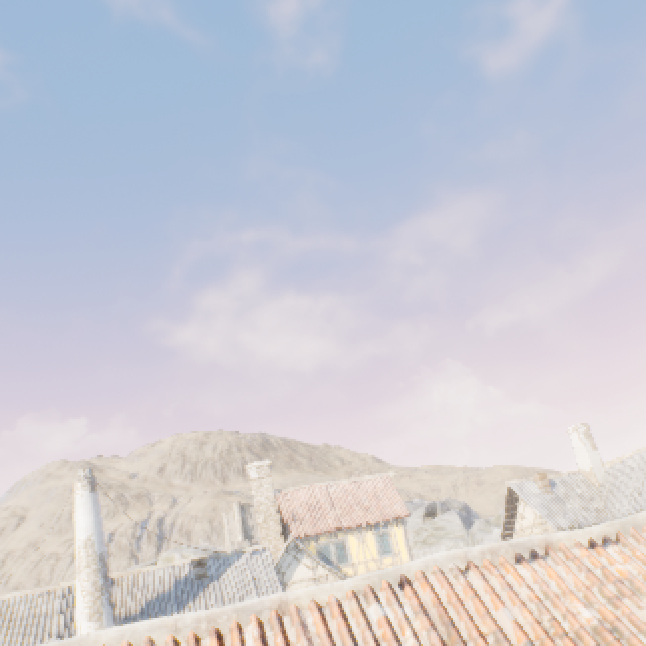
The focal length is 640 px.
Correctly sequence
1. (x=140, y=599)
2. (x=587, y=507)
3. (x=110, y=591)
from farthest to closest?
1. (x=587, y=507)
2. (x=140, y=599)
3. (x=110, y=591)

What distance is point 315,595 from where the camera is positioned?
589 cm

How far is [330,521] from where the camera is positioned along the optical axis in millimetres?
34131

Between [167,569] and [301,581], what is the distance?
10.3 m

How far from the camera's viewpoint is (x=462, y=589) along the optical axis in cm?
592

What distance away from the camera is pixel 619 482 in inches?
1214

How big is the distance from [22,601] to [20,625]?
139cm

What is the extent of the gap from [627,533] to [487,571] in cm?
184

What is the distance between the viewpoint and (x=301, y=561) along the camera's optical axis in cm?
3281

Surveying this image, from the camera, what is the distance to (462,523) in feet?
237

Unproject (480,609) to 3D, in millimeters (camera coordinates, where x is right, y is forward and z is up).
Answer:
(1490, 5638, -2768)

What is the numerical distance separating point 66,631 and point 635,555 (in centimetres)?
2075

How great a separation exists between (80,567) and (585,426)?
85.7 ft

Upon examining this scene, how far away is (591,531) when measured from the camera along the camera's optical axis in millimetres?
6668

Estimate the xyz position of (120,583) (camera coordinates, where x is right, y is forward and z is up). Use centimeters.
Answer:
(-756, 2367, -1010)

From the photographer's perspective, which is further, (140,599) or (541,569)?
(140,599)

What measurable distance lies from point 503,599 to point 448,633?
2.47 feet

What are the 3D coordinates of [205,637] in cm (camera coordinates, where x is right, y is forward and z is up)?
(-105, 555, -290)

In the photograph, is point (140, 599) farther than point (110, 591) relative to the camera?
Yes

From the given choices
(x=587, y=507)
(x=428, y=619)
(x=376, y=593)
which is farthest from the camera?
(x=587, y=507)

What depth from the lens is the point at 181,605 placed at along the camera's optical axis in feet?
72.8

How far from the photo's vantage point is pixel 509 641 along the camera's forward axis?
530 centimetres

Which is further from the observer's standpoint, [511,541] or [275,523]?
[275,523]
